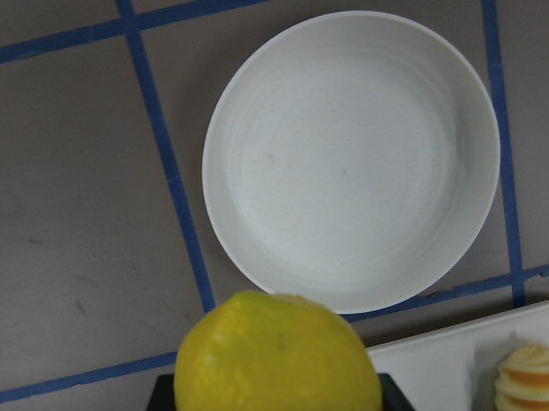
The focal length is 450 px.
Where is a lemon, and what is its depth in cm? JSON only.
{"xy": [277, 383], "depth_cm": 12.9}
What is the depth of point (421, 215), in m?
0.330
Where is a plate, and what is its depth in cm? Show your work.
Position in the image: (348, 156)
Opposite edges: (211, 116), (491, 202)
Apparent size = sqrt((491 - 211)^2 + (202 - 116)^2) = 293 px
True size: about 19.9 cm
Depth = focal length * true size / apparent size = 450 * 19.9 / 293 = 30.6 cm
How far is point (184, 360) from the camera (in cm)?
14.6
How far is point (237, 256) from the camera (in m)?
0.310
